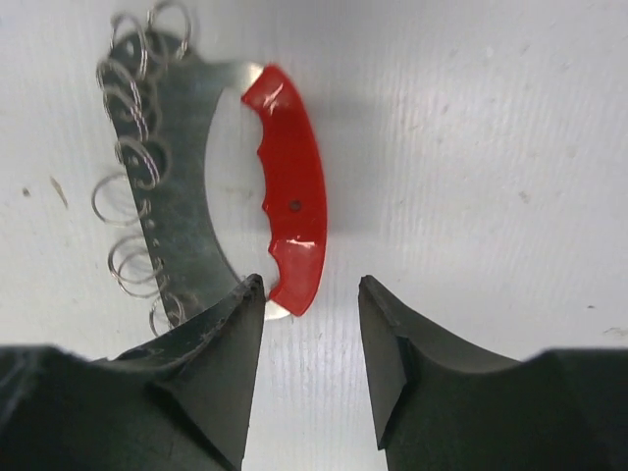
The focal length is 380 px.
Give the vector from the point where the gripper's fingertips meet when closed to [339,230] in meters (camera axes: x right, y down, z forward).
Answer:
(0.013, -0.021, 0.033)

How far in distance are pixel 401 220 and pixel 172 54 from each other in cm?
12.2

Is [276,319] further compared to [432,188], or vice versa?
[276,319]

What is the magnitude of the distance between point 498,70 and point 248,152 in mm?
109

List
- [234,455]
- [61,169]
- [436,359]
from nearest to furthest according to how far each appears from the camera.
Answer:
[436,359] → [234,455] → [61,169]

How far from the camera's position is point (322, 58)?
0.503 feet

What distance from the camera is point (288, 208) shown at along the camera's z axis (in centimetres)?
17.6

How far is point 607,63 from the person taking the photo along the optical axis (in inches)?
5.93

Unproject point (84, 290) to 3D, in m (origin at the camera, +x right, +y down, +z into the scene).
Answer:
(-0.122, 0.028, 0.200)

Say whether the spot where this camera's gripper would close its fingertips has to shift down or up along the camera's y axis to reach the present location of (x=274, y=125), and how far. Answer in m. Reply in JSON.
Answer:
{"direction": "up", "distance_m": 0.066}

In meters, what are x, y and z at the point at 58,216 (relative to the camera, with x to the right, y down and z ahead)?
(-0.125, -0.011, 0.184)

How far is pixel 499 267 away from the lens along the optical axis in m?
0.187

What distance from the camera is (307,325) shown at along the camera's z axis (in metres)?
0.204

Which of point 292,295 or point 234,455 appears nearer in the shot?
point 234,455

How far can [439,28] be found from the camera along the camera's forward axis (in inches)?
5.82

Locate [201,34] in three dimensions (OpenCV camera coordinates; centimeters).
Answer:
(-4.5, -8.1, 15.1)

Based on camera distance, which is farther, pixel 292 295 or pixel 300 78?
pixel 292 295

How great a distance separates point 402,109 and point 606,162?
94 mm

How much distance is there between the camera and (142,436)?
2.06 inches

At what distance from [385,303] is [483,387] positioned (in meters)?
0.067

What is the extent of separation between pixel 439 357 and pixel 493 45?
0.134 metres

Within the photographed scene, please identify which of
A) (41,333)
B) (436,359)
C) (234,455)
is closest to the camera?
(436,359)

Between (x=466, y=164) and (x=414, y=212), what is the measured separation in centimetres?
3.1

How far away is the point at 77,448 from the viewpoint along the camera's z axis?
0.039m

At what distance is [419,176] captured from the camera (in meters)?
0.171

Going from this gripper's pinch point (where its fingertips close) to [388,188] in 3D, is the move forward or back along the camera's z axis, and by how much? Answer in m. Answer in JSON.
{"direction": "forward", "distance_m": 0.024}

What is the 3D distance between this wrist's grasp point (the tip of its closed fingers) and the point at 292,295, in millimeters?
48
